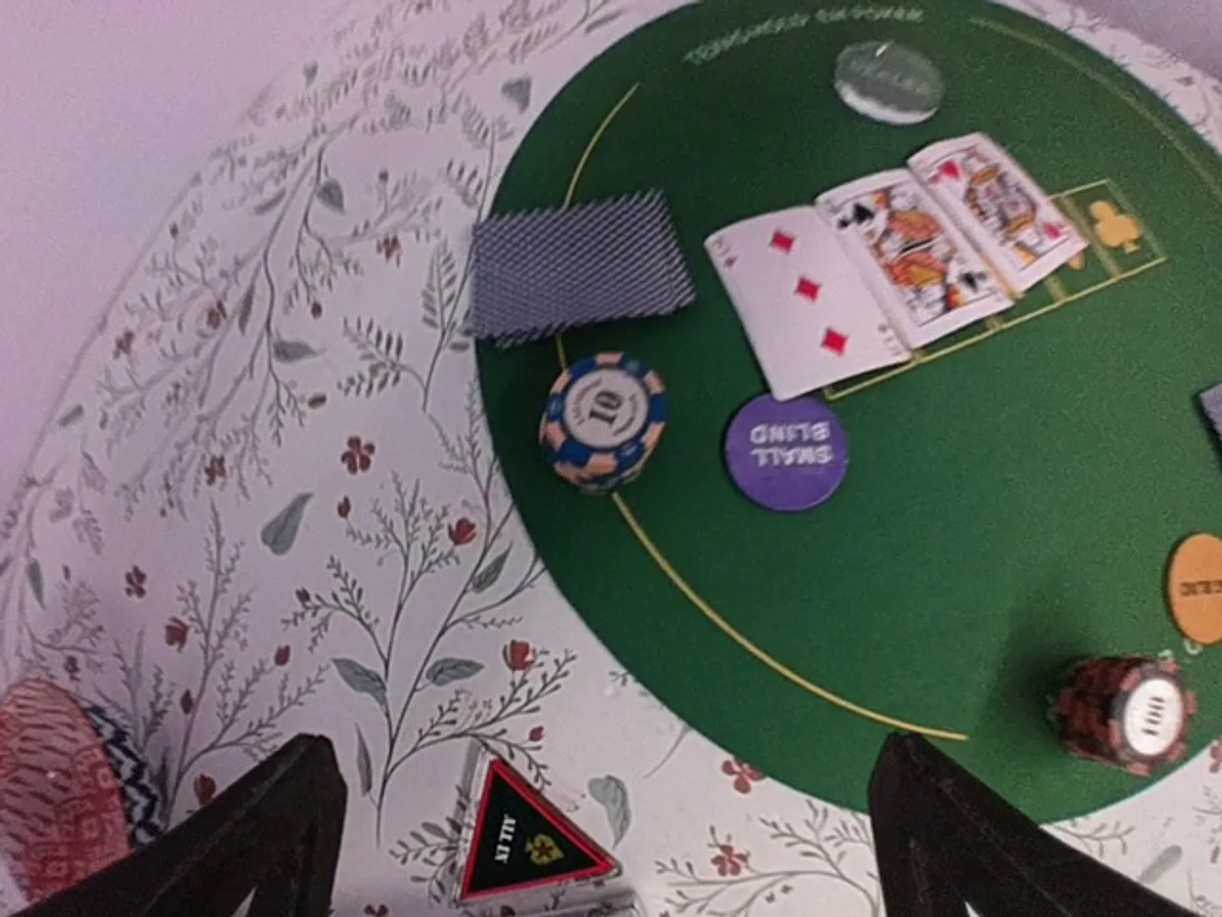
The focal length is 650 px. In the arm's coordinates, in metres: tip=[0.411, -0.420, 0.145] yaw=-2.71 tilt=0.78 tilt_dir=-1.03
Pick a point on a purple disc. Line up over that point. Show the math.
Purple disc: pixel (787, 447)
Where the gripper would land: (649, 716)
Error right in the picture ≈ 0.054 m
Error up in the picture ≈ 0.096 m
Picture right, in the arm's axes = (cos(yaw), sin(yaw)) = (cos(-2.71), sin(-2.71)) = (-0.908, -0.418)
Picture up, in the arm's axes = (-sin(yaw), cos(yaw)) = (0.418, -0.908)
Move = error right × picture right + error up × picture up = 0.054 × (-0.908, -0.418) + 0.096 × (0.418, -0.908) = (-0.009, -0.110) m
Target = tip + move = (0.411, -0.420) + (-0.009, -0.110) = (0.402, -0.530) m
Distance to move = √((-0.009)² + (-0.110)²) = 0.110 m
Already lined up (within 0.02 m)? 0.110 ≥ 0.02, so no
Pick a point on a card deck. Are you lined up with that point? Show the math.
Card deck: pixel (978, 182)
Where the gripper would land: (649, 716)
Error right in the picture ≈ 0.171 m
Error up in the picture ≈ 0.230 m
Picture right, in the arm's axes = (cos(yaw), sin(yaw)) = (cos(-2.71), sin(-2.71)) = (-0.908, -0.418)
Picture up, in the arm's axes = (-sin(yaw), cos(yaw)) = (0.418, -0.908)
Move = error right × picture right + error up × picture up = 0.171 × (-0.908, -0.418) + 0.230 × (0.418, -0.908) = (-0.059, -0.280) m
Target = tip + move = (0.411, -0.420) + (-0.059, -0.280) = (0.352, -0.700) m
Distance to move = √((-0.059)² + (-0.280)²) = 0.286 m
Lined up (within 0.02 m)? 0.286 ≥ 0.02, so no
